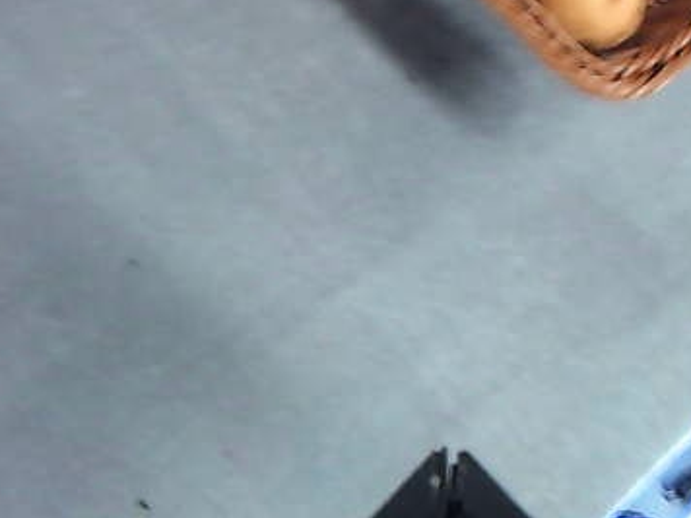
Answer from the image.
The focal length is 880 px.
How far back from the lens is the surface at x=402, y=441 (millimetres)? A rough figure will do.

Approximately 436 mm

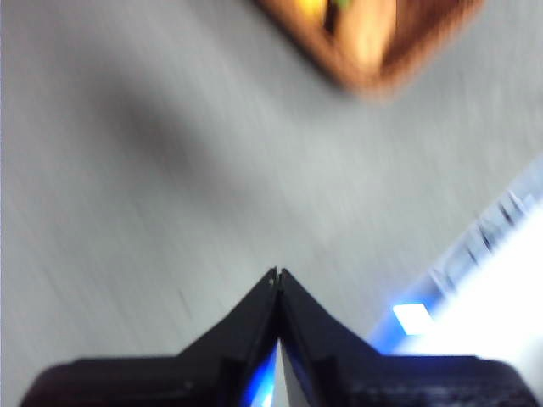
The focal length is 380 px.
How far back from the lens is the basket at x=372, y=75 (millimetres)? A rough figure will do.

Approximately 399 mm

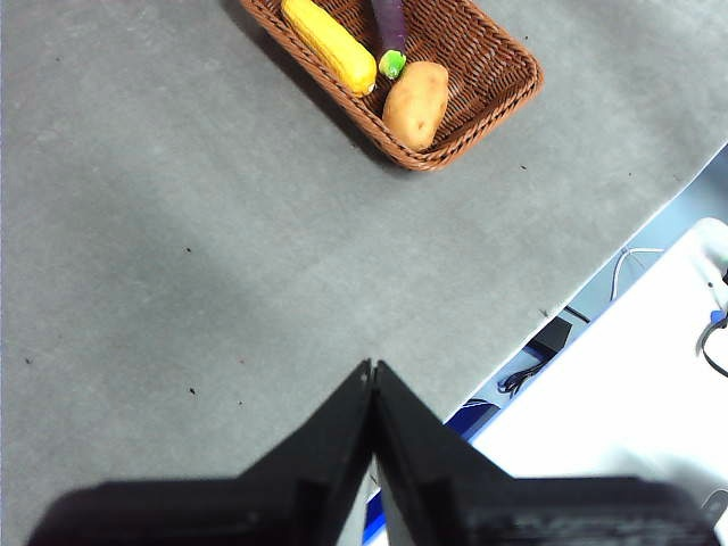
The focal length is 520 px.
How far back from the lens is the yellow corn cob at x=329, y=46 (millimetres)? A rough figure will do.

Approximately 489 mm

